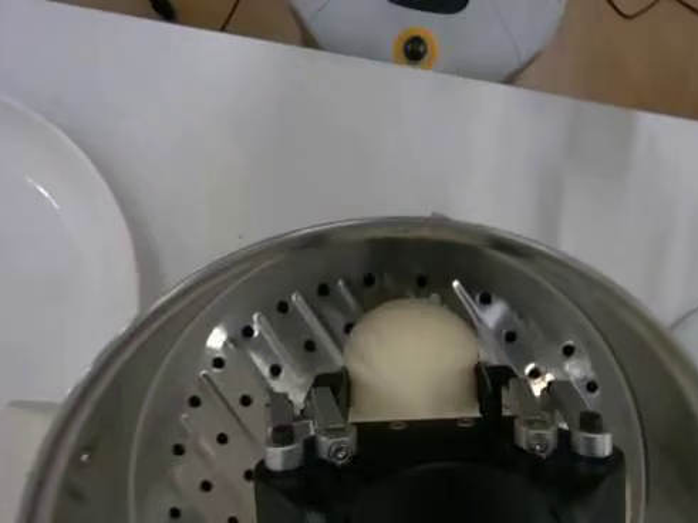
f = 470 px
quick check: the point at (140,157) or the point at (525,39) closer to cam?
Between the point at (525,39) and the point at (140,157), the nearer to the camera turns out to be the point at (140,157).

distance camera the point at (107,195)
In camera coordinates, the point at (107,195) has a depth of 37.7 centimetres.

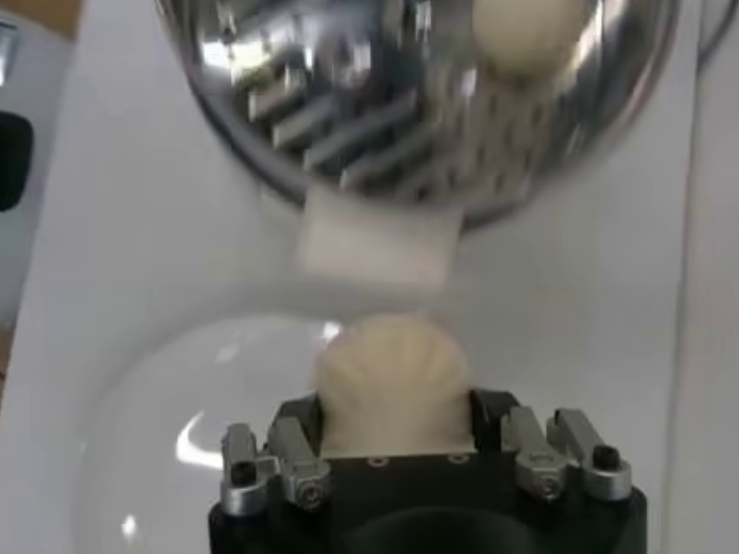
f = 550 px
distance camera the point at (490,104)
In camera coordinates, the point at (490,104) has a depth of 37.0 centimetres.

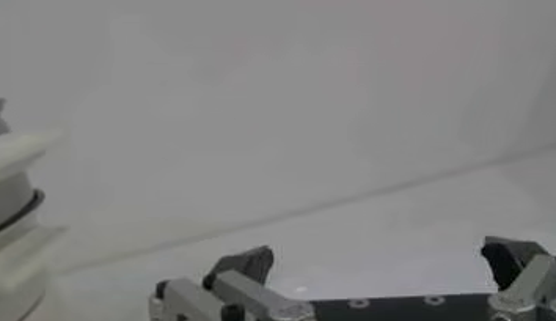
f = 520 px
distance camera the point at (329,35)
In camera coordinates, the point at (329,35) has a depth of 59.4 centimetres.

